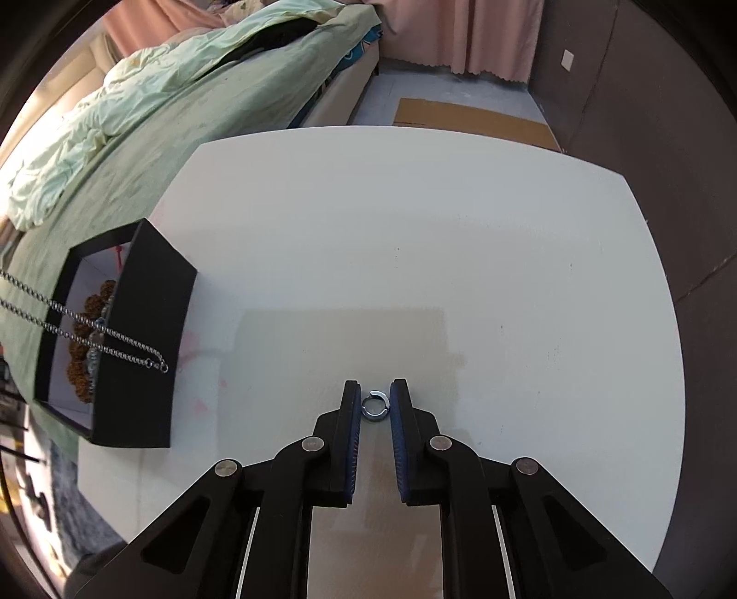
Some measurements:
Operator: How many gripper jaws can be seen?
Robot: There are two gripper jaws.
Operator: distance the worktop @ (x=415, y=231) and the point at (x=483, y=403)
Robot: Approx. 10.3 centimeters
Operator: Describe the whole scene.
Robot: A black gripper holds a small silver ring over a white tabletop. On the left, a black open box contains brown beads, and a silver chain hangs over its edge. Behind the table are a bed with green covers, pink curtains and a flat piece of brown material on the floor.
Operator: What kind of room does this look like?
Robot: A bedroom.
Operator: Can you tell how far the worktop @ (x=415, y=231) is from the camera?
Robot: Approx. 16.0 centimeters
